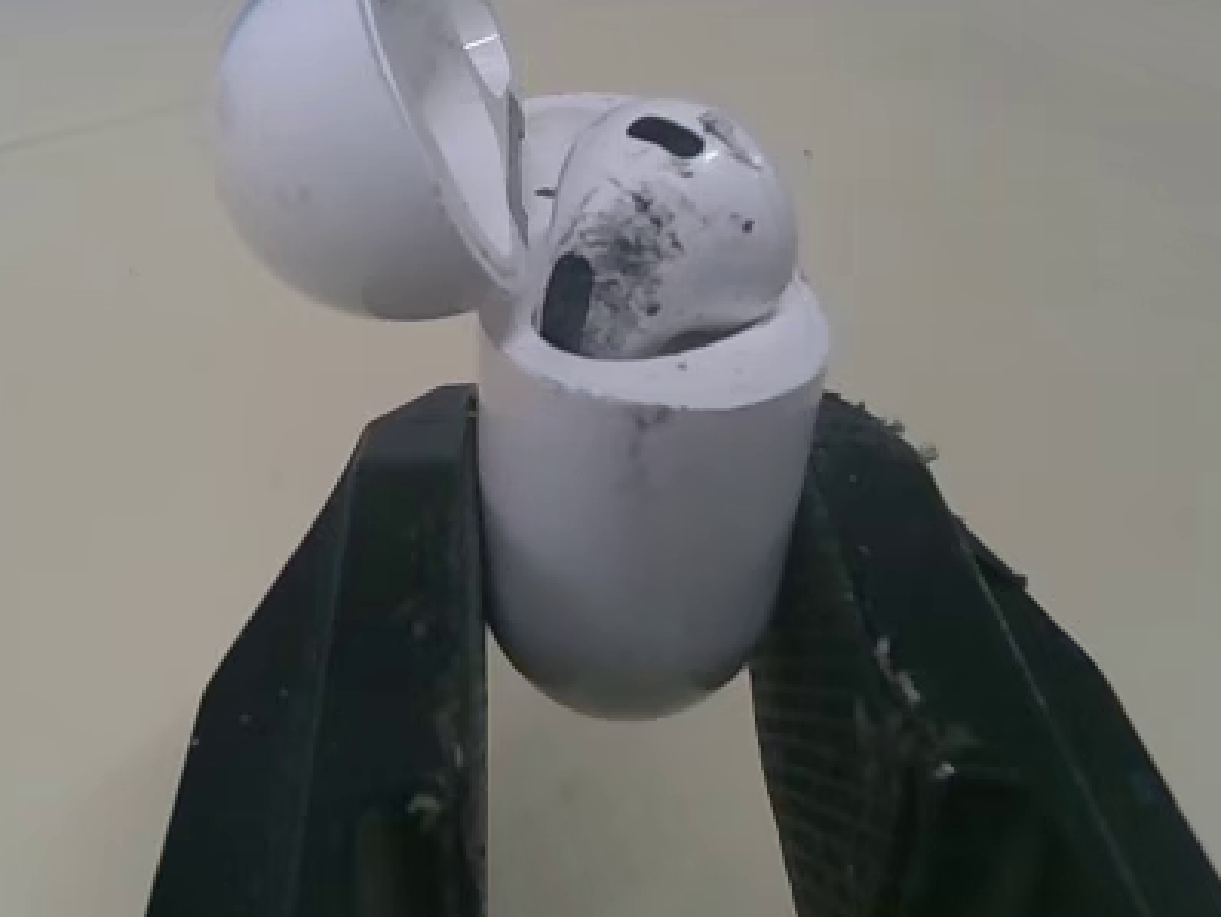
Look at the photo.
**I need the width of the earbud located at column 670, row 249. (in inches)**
0.5

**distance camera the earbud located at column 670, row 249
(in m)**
0.064

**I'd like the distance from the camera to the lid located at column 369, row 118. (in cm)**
6.3

